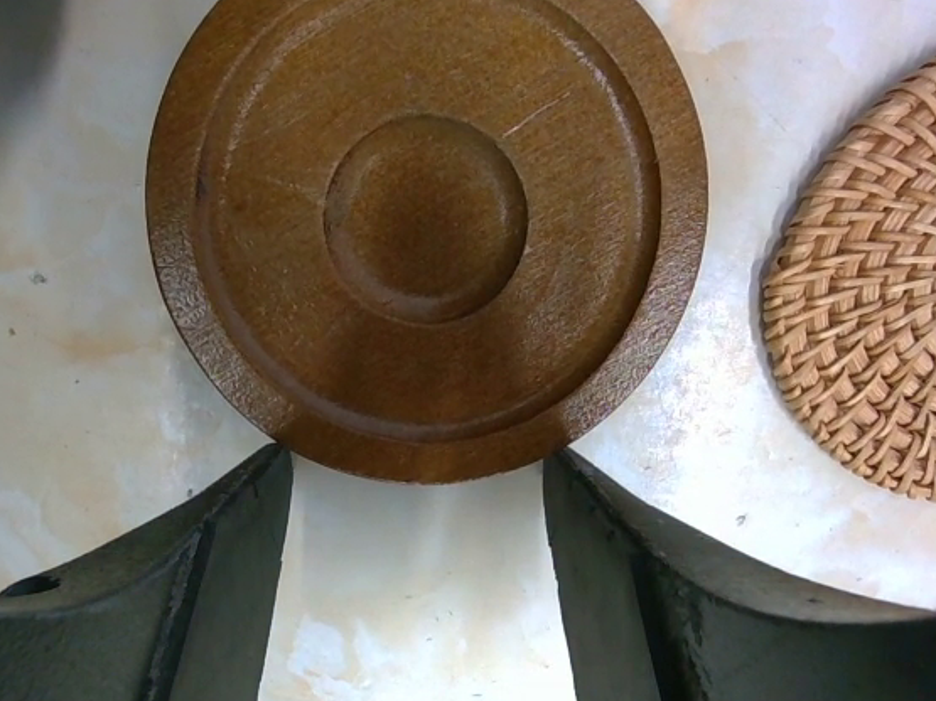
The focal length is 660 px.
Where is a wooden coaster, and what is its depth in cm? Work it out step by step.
Location: (425, 184)
Endpoints: (149, 228), (702, 228)
Span in the image = 702 - 149 = 553 px
True span: about 10.9 cm
Depth = focal length * true span / span in the image = 660 * 10.9 / 553 = 13.0 cm
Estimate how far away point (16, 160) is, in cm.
13.8
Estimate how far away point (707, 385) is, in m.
0.15
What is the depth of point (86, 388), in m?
0.15
